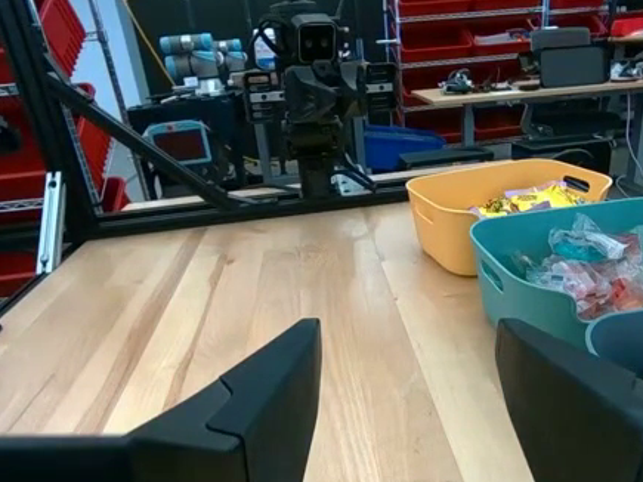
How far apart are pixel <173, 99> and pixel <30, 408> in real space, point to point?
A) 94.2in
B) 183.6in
A) 94.2in
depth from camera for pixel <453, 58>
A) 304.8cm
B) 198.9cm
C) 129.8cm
A) 304.8cm
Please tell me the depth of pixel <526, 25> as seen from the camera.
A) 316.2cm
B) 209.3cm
A) 316.2cm
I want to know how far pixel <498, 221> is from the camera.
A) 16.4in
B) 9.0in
A) 16.4in
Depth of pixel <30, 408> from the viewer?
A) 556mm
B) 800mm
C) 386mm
C) 386mm
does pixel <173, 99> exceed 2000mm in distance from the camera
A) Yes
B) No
A) Yes
